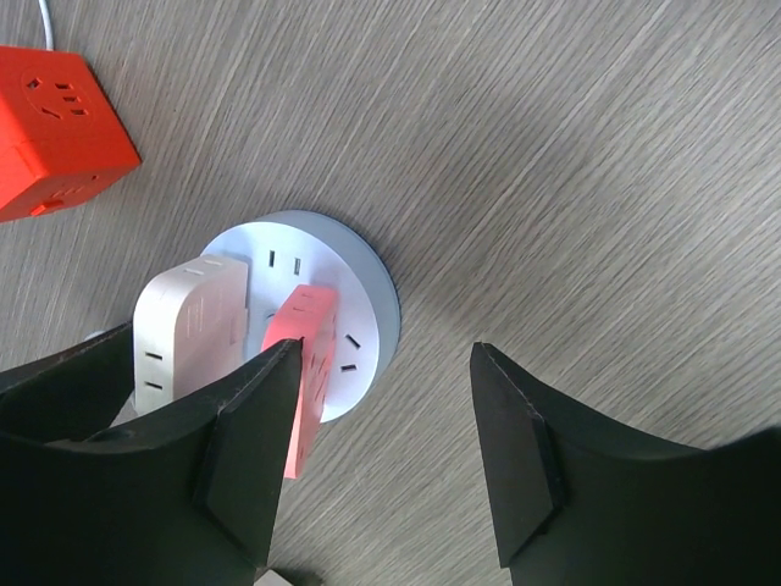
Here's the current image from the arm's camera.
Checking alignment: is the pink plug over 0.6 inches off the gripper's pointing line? Yes
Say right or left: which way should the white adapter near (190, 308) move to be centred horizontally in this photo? Right
